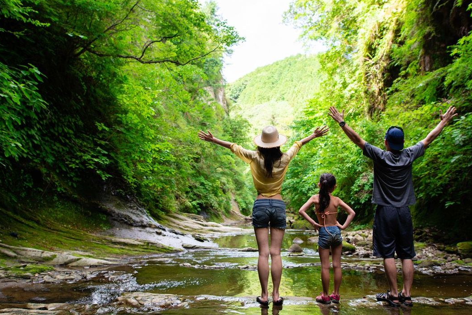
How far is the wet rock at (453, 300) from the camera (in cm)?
400.8
